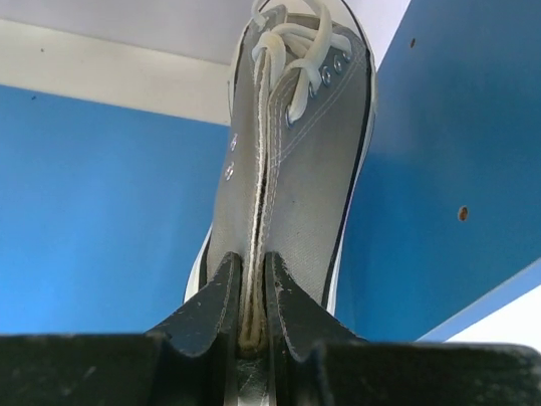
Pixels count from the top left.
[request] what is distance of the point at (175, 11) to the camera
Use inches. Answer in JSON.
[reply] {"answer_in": 14.9}
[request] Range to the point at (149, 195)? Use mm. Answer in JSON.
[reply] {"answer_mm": 287}
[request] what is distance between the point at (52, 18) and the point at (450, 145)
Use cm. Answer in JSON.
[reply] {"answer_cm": 40.0}
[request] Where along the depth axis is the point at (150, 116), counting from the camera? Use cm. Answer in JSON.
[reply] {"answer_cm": 33.8}
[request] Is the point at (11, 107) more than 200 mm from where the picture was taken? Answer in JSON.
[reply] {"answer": true}
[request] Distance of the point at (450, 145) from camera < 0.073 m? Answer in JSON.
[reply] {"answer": false}
